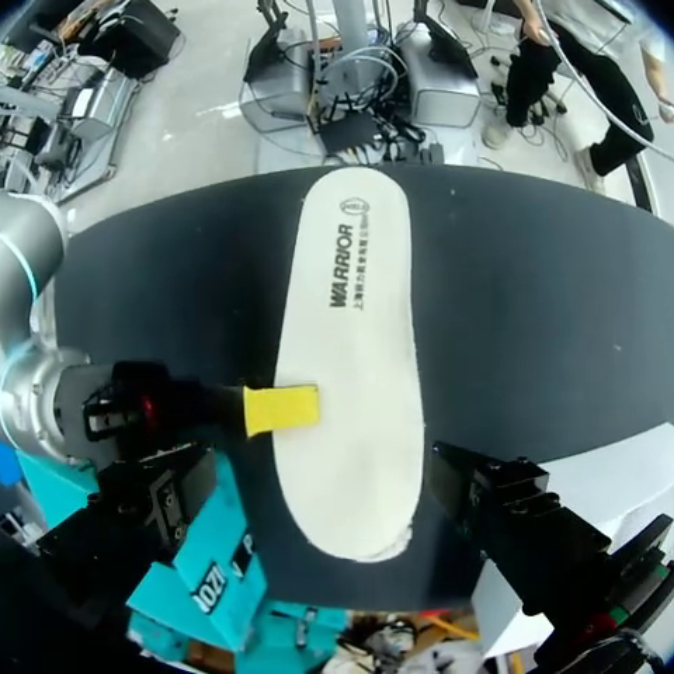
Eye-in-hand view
If I'm looking through this camera, how far away is the whole pale sole?
I'd estimate 16 cm.
Measure the width of the whole pale sole from the image.
It measures about 8 cm.
